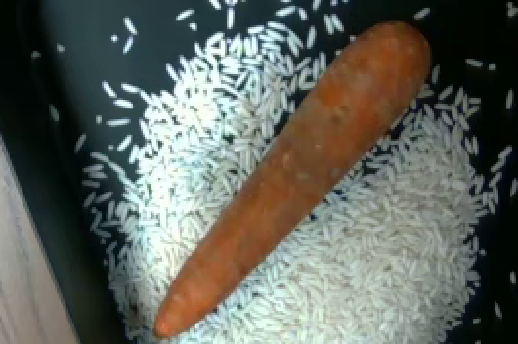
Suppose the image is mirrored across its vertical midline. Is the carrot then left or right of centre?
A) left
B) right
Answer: A
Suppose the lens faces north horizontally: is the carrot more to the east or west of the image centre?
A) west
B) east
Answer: B
